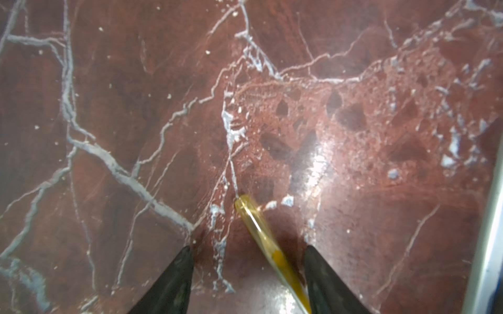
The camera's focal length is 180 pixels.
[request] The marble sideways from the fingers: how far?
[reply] Probably 4.5cm to the right.
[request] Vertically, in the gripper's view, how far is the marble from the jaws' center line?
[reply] Jog 6.6cm up.
